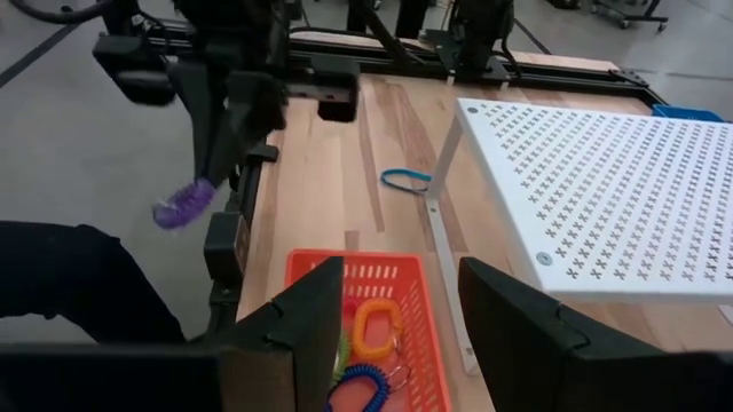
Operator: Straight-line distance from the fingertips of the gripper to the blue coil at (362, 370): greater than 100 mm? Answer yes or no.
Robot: yes
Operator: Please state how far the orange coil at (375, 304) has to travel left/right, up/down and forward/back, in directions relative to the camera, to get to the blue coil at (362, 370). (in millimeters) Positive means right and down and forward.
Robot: [-11, 42, -36]
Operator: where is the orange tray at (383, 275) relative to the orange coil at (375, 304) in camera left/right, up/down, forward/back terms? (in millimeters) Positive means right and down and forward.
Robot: [7, -26, -2]
